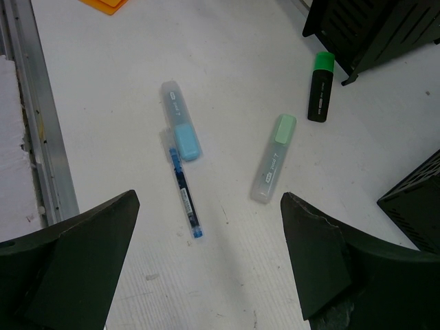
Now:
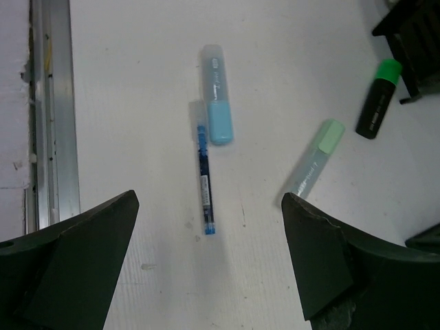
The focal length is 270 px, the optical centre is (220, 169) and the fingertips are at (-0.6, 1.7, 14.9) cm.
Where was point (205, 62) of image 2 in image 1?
[166, 97]
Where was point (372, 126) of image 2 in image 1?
[319, 110]
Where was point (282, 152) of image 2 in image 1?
[246, 152]
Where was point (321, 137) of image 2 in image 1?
[276, 132]
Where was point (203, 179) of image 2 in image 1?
[182, 191]
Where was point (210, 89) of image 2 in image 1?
[173, 117]
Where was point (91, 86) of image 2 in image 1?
[78, 141]
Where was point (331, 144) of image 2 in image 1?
[286, 135]
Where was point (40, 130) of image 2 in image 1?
[44, 187]
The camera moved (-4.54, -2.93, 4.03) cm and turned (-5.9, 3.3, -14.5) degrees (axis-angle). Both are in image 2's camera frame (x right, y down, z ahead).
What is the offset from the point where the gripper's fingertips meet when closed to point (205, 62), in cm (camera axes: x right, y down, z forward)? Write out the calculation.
In image 1: (166, 97)
Lens distortion: small
Without the rotation = (166, 97) rotated by (5.9, -3.3, 14.5) degrees = (172, 52)
Shift in x = 172 - 205 = -33 px
Pixels from centre = 172 - 220 = -48 px
Depth = (focal length * move right - pixels from centre * move ahead) / shift = (270 * (-4.54) - (-48) * 4.03) / (-33) = (-1225.8 - (-193.44)) / (-33) = -1032.36 / (-33) = 31.3 cm
Right of the camera = (x - centre x) * depth / focal length = (205 - 220) * 31.3 / 270 = -1.7 cm
Down from the camera = (y - centre y) * depth / focal length = (62 - 169) * 31.3 / 270 = -12.4 cm
Offset = (right, down, depth) - fingertips = (-1.7, -12.4, 31.3) - (-0.6, 1.7, 14.9) = (-1.1, -14.1, 16.4) cm
Between the fingers? no
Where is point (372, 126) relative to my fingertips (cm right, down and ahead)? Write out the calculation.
In image 1: (319, 110)
Lens distortion: small
Without the rotation = (319, 110) rotated by (5.9, -3.3, 14.5) degrees = (319, 107)
Shift in x = 319 - 372 = -53 px
Pixels from centre = 319 - 220 = 99 px
Depth = (focal length * move right - pixels from centre * move ahead) / shift = (270 * (-4.54) - 99 * 4.03) / (-53) = (-1225.8 - 398.97) / (-53) = -1624.77 / (-53) = 30.7 cm
Right of the camera: about 17.4 cm
Down from the camera: about -4.9 cm
Offset = (right, down, depth) - fingertips = (17.4, -4.9, 30.7) - (-0.6, 1.7, 14.9) = (18.0, -6.6, 15.8) cm
Between the fingers? no
